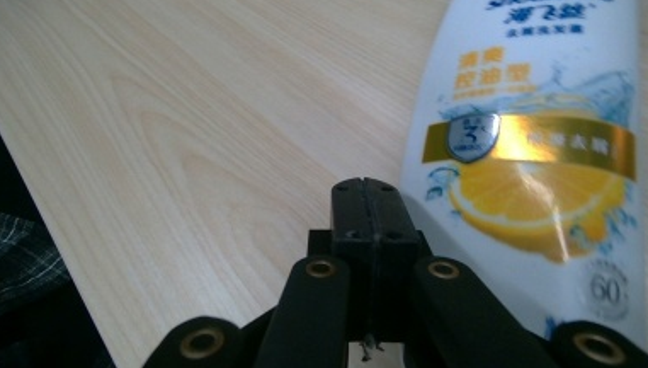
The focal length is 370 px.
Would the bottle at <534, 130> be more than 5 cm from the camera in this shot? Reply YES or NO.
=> YES
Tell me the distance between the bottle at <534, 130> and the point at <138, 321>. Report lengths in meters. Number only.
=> 0.150
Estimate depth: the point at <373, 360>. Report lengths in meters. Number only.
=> 0.093
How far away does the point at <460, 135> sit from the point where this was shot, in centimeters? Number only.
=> 11.0
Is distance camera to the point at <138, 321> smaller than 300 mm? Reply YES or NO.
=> YES
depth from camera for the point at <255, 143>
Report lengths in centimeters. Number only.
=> 16.0
